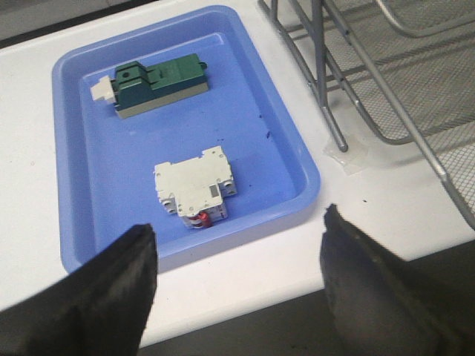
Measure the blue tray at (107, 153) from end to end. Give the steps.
Real size ~ 26.0 cm
Edge pixels: (57, 173), (281, 101)
Size in pixels = sqrt((281 - 57)**2 + (173 - 101)**2) = 235 px
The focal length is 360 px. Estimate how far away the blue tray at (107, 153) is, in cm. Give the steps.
Depth = focal length * real size / size in pixels = 360 * 26.0 / 235 = 39.8 cm
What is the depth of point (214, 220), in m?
0.37
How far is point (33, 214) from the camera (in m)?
0.41
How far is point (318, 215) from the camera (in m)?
0.36
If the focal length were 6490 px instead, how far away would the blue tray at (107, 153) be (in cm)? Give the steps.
Depth = focal length * real size / size in pixels = 6490 * 26.0 / 235 = 718.0 cm
